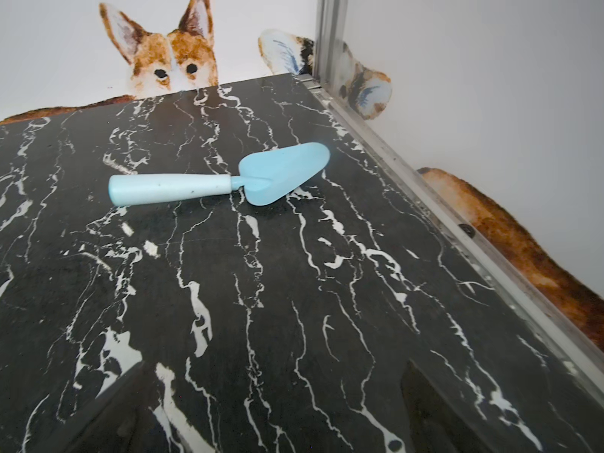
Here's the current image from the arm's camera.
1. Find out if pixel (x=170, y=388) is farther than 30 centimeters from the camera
no
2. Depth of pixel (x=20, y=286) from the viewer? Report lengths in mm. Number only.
173
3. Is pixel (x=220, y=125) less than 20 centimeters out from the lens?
no
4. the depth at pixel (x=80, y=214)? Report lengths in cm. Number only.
21.9
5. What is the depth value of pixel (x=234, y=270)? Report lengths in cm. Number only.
19.5
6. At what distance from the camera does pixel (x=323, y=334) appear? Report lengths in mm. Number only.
171
